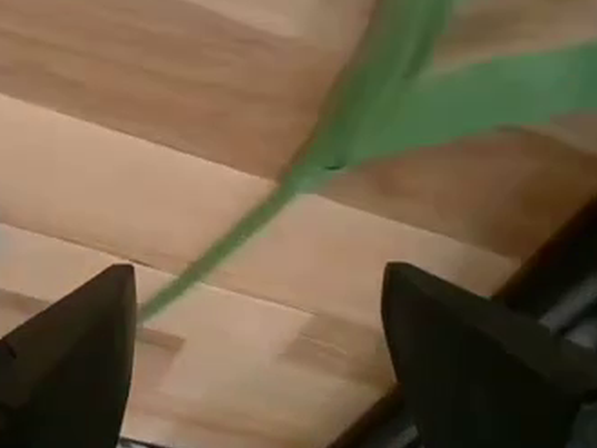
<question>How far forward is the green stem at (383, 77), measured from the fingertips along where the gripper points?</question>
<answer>The green stem at (383, 77): 57 mm.</answer>
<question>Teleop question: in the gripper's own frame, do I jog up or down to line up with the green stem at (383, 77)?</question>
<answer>Shift up.</answer>
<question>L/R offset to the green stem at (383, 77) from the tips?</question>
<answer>Should be 33 mm right.</answer>
